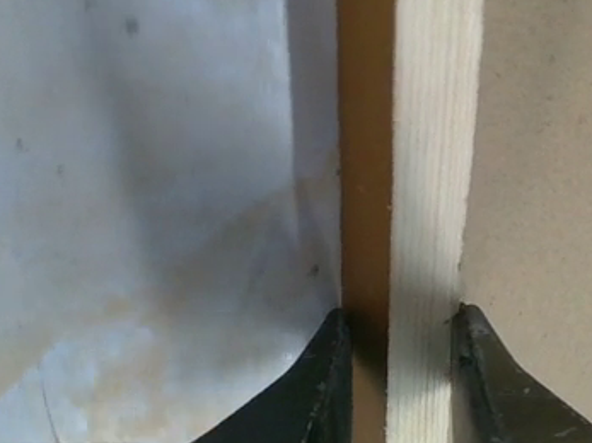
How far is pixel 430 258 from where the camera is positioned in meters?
0.13

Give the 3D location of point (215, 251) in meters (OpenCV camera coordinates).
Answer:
(-0.014, 0.005, 0.133)

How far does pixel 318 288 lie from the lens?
0.479ft

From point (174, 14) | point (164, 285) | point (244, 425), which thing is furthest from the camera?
point (164, 285)

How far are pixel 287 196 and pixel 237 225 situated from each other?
0.01 metres

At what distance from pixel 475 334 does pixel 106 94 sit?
70 mm

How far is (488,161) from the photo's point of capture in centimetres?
14.0

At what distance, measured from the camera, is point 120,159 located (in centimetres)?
11.8

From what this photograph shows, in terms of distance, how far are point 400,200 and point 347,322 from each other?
1.09 inches

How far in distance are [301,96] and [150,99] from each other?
0.079 feet

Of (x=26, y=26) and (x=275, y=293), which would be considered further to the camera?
(x=275, y=293)

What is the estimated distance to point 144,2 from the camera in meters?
0.11

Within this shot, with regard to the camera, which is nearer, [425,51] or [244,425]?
[244,425]

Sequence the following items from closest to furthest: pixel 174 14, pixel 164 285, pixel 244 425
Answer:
1. pixel 244 425
2. pixel 174 14
3. pixel 164 285

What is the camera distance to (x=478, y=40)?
0.12 m

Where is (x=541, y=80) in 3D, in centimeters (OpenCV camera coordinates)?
(4.7, -2.7, 13.5)

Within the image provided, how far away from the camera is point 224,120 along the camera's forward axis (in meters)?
0.12

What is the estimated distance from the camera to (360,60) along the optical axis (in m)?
0.12

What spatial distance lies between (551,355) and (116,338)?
0.11 meters

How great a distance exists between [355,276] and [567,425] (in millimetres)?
62

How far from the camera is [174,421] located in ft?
0.49

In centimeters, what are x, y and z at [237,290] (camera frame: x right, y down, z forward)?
(-1.0, 1.3, 13.9)
